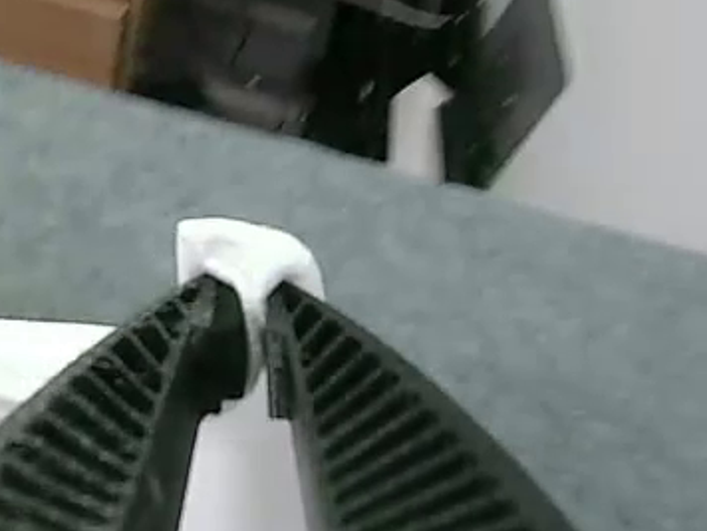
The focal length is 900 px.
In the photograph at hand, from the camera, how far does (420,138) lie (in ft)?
4.82

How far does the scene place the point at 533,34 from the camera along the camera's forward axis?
55.16 inches

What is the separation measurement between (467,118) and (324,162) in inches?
38.53

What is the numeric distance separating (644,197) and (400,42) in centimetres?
82.1

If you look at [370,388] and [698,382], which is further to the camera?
[698,382]

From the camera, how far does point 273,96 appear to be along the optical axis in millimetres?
1649

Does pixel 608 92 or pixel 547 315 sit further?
pixel 608 92

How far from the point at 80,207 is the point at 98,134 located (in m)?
0.06

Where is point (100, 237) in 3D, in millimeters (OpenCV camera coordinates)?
(-141, -15, 492)

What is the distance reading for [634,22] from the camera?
3.694 ft

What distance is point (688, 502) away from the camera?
521 mm

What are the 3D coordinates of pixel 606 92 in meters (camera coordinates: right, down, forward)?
(0.318, -0.219, 1.159)

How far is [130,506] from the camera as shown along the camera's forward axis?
0.304ft

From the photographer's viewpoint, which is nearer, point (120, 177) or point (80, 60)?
point (120, 177)

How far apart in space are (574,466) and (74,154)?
0.33 metres

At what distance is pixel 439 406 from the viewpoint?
0.10m

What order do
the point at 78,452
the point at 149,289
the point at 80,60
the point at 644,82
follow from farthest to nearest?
the point at 80,60
the point at 644,82
the point at 149,289
the point at 78,452

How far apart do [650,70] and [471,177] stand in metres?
0.42

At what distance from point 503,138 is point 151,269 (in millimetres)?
1023

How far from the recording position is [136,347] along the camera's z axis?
0.12 meters

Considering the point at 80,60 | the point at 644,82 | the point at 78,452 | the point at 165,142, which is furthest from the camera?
the point at 80,60

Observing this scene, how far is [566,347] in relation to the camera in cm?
55.5

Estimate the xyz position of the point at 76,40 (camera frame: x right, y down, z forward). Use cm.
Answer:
(-42.1, -34.1, 132.3)
